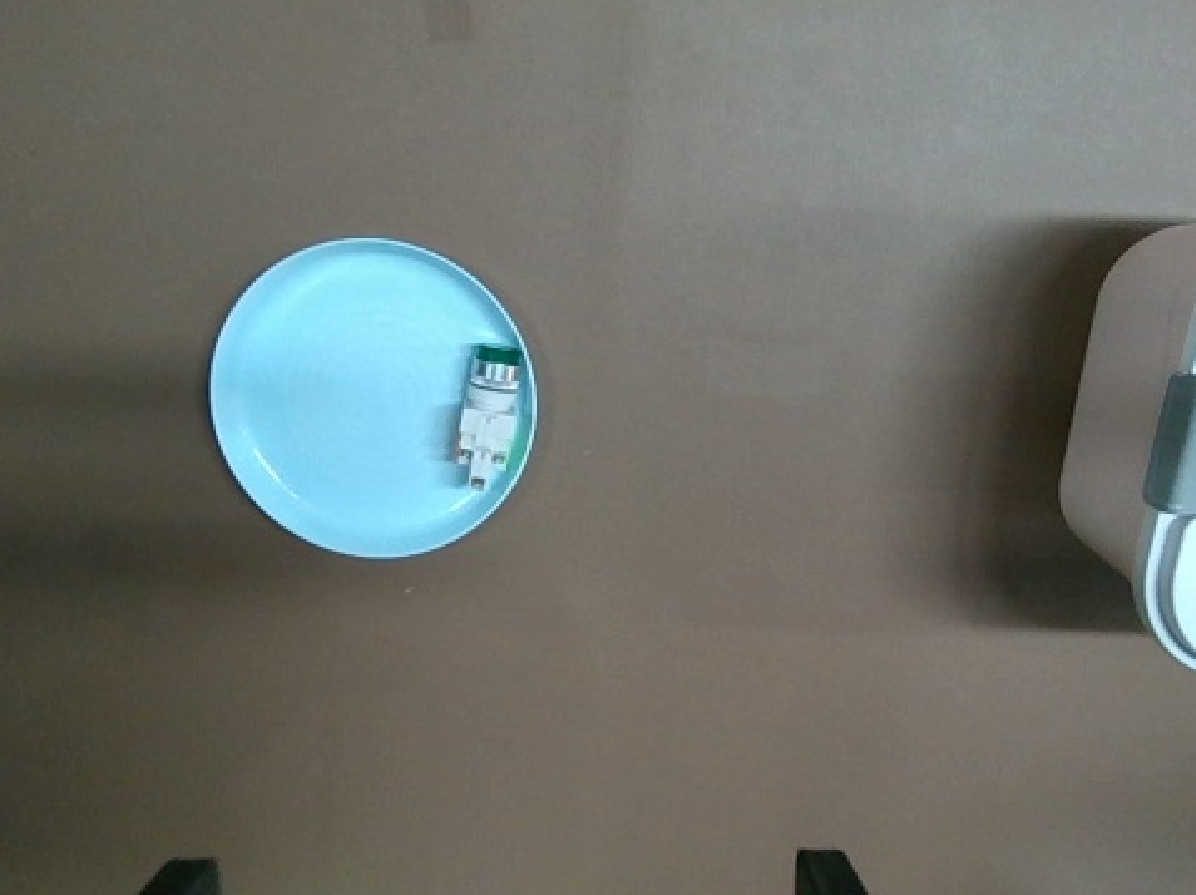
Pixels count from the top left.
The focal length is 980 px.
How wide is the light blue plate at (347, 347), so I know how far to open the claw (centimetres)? 18.5 centimetres.
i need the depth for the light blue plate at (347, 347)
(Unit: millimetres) 558 millimetres.
